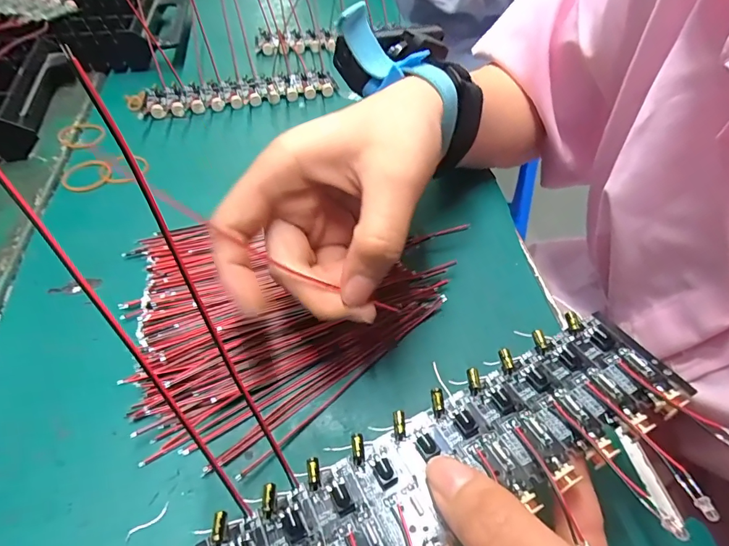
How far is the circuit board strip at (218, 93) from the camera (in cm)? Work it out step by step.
Endpoints: (126, 106), (337, 86)
Actual size ≈ 18.4 cm
Size in pixels = √((337 - 126)² + (106 - 86)²) = 212 px
Focal length ≈ 430 px
Depth = focal length · actual size / size in pixels = 430 · 18.4 / 212 = 37.3 cm
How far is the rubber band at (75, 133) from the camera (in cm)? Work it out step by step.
Endpoints: (57, 137), (106, 134)
Actual size ≈ 3.8 cm
Size in pixels = √((106 - 57)² + (137 - 134)²) = 49 px
Depth = focal length · actual size / size in pixels = 430 · 3.8 / 49 = 33.3 cm
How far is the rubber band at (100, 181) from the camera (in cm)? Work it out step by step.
Endpoints: (61, 184), (112, 168)
Actual size ≈ 3.7 cm
Size in pixels = √((112 - 61)² + (184 - 168)²) = 53 px
Depth = focal length · actual size / size in pixels = 430 · 3.7 / 53 = 30.0 cm
